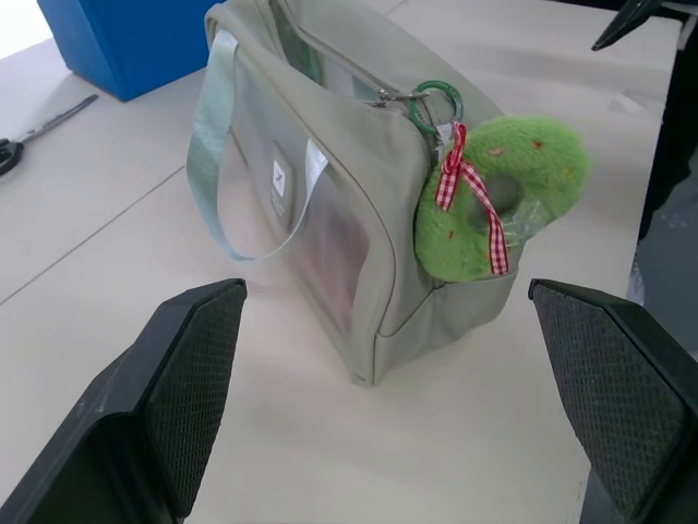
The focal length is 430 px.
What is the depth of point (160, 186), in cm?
38.8
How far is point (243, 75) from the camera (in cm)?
25.6
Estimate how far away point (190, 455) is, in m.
0.070
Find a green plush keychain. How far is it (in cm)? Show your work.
Pixel: (509, 175)
Endpoints: (459, 281), (537, 118)
Span in pixels = √((537 - 459)² + (281 - 118)²) = 181 px
True span ≈ 7.2 cm
Depth = focal length × true span / span in pixels = 430 × 7.2 / 181 = 17.1 cm
